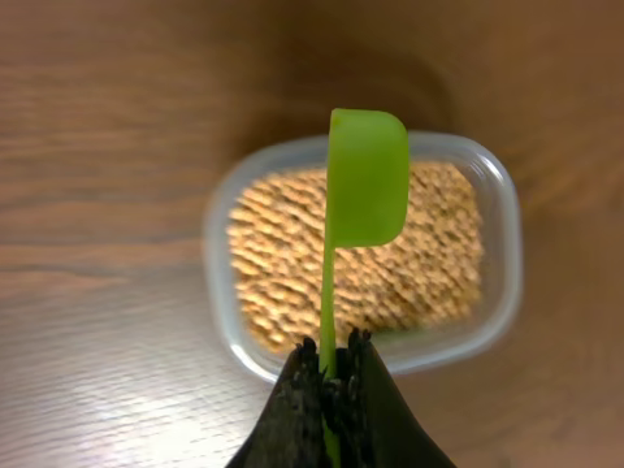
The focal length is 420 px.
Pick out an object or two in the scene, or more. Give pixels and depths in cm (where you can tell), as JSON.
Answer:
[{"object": "beans", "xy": [274, 261], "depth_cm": 21.0}, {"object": "clear tub", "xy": [501, 261]}, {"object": "green scoop", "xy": [367, 176], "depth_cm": 12.4}]

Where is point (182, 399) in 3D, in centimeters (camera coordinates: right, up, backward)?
(-8.1, -10.4, -26.6)

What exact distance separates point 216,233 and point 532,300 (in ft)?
0.809

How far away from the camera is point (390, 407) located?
0.224 feet

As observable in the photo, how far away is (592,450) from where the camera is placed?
33.4 centimetres

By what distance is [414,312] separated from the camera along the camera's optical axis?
24.1 cm

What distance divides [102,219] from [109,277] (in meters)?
0.035

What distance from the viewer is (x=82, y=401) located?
25.4 cm

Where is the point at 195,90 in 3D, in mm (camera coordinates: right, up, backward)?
(-70, 86, -254)

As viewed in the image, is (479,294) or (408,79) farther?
(408,79)

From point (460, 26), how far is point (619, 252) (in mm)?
215

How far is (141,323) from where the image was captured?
0.257m

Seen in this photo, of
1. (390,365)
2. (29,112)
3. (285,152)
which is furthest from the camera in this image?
(29,112)

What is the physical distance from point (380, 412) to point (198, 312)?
0.215 m

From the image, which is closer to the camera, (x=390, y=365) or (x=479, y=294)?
(x=390, y=365)

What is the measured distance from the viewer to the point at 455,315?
0.239 meters

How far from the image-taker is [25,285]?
24.3cm

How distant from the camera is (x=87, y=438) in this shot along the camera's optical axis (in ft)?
0.839
